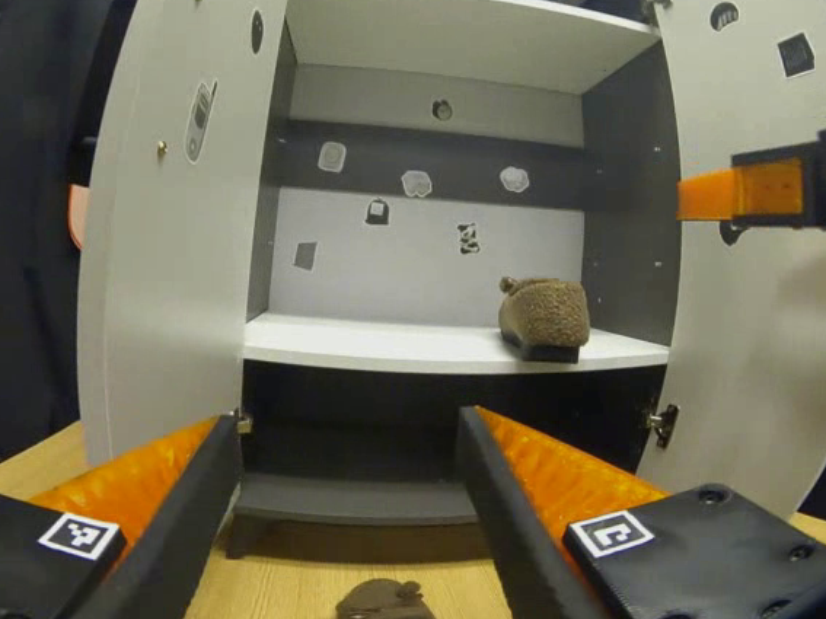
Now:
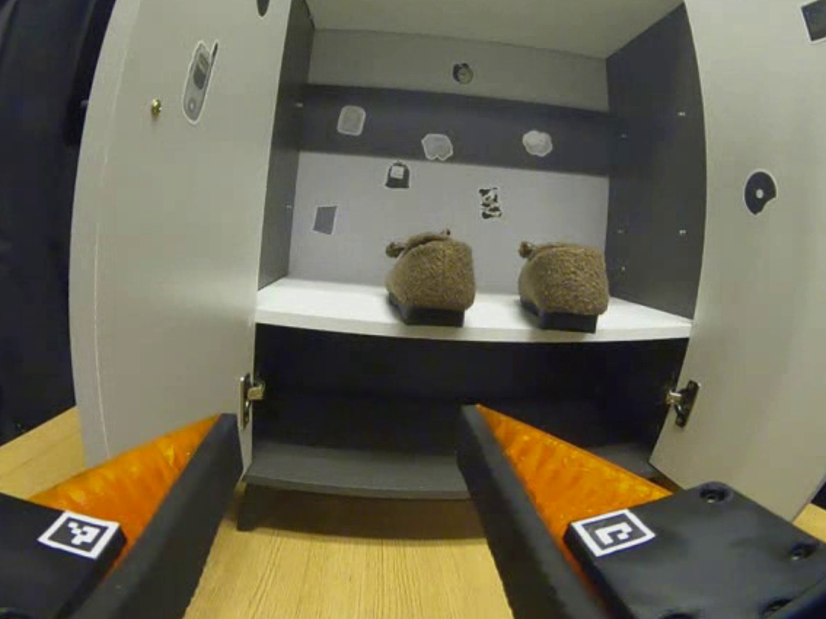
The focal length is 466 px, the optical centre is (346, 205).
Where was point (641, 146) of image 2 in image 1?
[617, 181]
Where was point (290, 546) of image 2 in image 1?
[281, 573]
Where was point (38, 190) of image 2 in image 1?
[12, 218]
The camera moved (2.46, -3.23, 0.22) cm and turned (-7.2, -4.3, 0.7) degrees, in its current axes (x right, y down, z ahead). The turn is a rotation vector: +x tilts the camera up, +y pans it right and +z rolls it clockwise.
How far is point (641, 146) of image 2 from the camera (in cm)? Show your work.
Same point in image 1: (617, 181)
Lens distortion: too large to triangulate
Depth ≈ 57.5 cm
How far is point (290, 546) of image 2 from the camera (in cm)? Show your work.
Same point in image 1: (281, 573)
Lens distortion: too large to triangulate
Depth ≈ 48.2 cm
